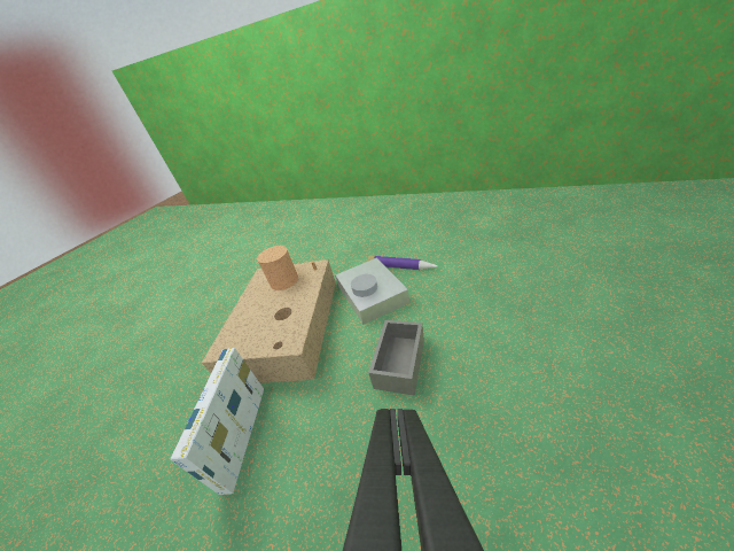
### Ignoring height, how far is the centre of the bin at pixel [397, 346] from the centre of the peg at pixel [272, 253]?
20.6 cm

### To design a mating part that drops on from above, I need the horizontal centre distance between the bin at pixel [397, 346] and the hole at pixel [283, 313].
15.4 cm

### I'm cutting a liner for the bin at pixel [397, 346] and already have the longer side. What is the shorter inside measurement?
3.7 cm

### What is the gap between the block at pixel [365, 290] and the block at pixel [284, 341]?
0.8 cm

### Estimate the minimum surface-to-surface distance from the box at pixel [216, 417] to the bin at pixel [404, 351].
13.2 cm

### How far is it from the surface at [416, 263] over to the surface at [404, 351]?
16.5 cm

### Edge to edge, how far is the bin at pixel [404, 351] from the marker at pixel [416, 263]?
13.6 cm

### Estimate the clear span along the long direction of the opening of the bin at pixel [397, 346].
6.7 cm

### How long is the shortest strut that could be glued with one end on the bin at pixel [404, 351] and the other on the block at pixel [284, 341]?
7.4 cm

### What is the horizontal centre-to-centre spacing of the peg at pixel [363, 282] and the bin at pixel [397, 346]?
12.2 cm

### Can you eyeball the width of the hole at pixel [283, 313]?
2.4 cm

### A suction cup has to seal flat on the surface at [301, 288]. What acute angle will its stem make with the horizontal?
89°

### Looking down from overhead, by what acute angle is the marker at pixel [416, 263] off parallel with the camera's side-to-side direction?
23°

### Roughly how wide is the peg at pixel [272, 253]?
4.3 cm

